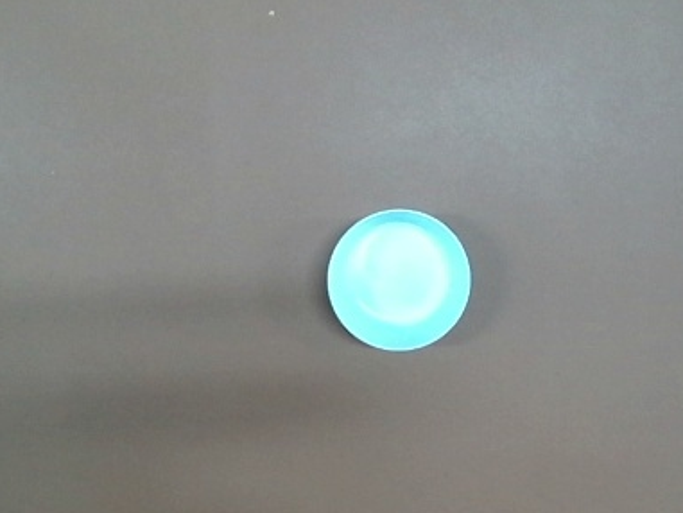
The spot at pixel 470,239 is how far from the spot at pixel 605,318 in inches? Roughly is fine. -> 6 in.
What's the z-distance of the spot at pixel 605,318 from the camera in inches? Roughly is fine. -> 24 in.
Taking depth into account, what's the distance between the spot at pixel 474,395 and the spot at pixel 504,442 in inches? Roughly is fine. -> 2 in.
